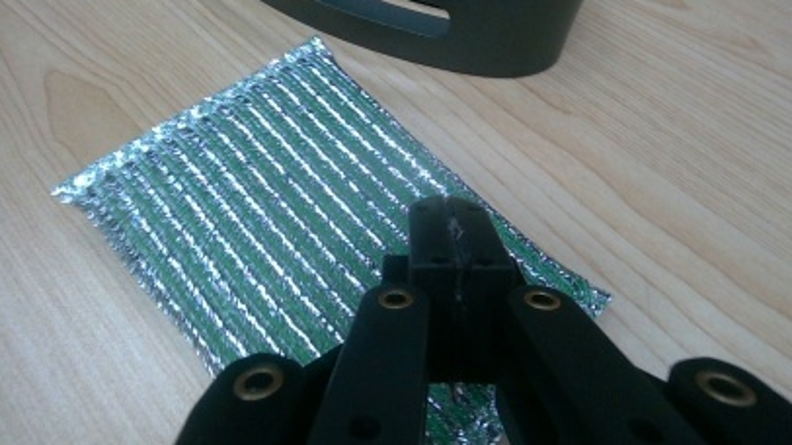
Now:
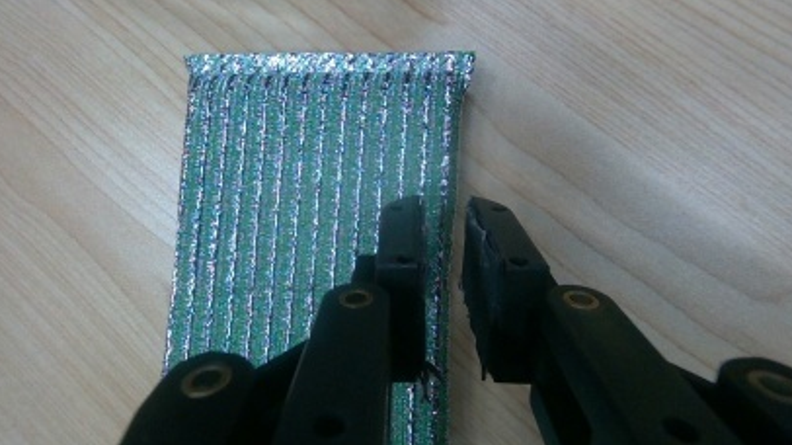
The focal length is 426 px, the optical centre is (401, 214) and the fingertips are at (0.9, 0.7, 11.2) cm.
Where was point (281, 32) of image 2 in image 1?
[420, 94]
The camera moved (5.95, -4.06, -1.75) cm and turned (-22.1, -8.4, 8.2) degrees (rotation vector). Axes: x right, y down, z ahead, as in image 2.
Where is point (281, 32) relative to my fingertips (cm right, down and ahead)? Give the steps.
In image 1: (420, 94)
Lens distortion: small
Corrected for the turn = (420, 94) rotated by (22.1, 8.4, -8.2) degrees = (460, -128)
Disparity in x = 460 − 281 = 179 px
Pixels from centre = 460 − 401 = 59 px
Depth = (focal length × move right − pixels from centre × move ahead) ÷ disparity = (426 × 5.95 − 59 × (-1.75)) ÷ 179 = (2534.7 − (-103.25)) ÷ 179 = 2637.95 ÷ 179 = 14.7 cm
Right of the camera = (x − centre x) × depth ÷ focal length = (281 − 401) × 14.7 ÷ 426 = -4.1 cm
Down from the camera = (y − centre y) × depth ÷ focal length = (32 − 214) × 14.7 ÷ 426 = -6.3 cm
Offset = (right, down, depth) − fingertips = (-4.1, -6.3, 14.7) − (0.9, 0.7, 11.2) = (-5.0, -7.0, 3.5) cm
If I closed now, would that point be between the fingertips? no
